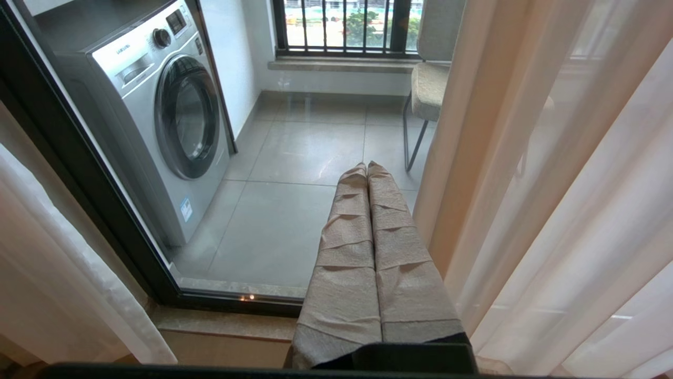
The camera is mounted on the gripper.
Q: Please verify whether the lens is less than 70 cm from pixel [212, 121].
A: No
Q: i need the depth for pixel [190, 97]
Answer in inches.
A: 48.6 in
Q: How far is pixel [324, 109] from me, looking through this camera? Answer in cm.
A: 194.2 cm
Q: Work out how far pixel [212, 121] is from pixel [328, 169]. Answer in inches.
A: 22.3 in
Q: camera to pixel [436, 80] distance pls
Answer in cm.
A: 145.0 cm
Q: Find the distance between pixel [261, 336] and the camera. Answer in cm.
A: 112.1 cm
